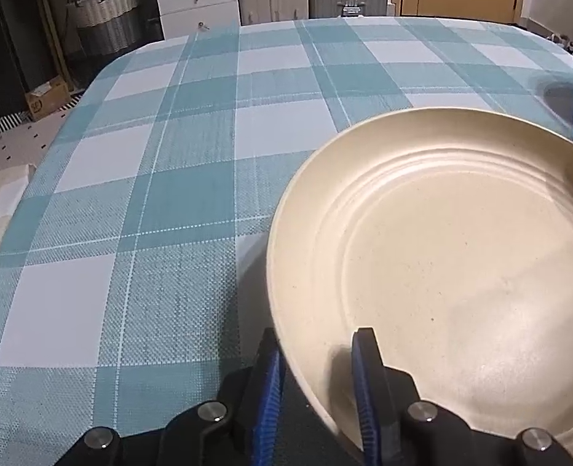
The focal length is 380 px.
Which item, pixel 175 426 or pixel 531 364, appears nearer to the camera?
pixel 175 426

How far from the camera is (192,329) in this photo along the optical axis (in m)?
0.19

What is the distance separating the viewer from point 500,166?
8.32 inches

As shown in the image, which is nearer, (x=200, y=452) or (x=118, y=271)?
(x=200, y=452)

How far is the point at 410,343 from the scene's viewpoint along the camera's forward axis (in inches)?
6.07

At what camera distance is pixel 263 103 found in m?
0.35

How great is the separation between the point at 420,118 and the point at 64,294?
25.1 cm

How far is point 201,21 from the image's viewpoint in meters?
1.66

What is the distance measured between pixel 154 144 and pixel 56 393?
0.23 metres

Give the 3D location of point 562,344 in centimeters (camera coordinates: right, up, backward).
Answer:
(13.7, -5.7, -14.5)

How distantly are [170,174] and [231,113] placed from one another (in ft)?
0.32

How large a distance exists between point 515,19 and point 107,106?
2894 mm

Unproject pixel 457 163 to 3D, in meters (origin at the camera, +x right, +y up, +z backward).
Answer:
(0.105, 0.044, -0.214)

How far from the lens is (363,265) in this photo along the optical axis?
6.93 inches

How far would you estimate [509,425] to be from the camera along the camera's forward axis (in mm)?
125

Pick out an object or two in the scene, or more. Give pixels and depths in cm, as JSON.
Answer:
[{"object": "cream ribbed plate", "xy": [483, 285], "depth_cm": 17.1}]

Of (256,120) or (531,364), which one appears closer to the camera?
(531,364)

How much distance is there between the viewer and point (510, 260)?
17.8 centimetres
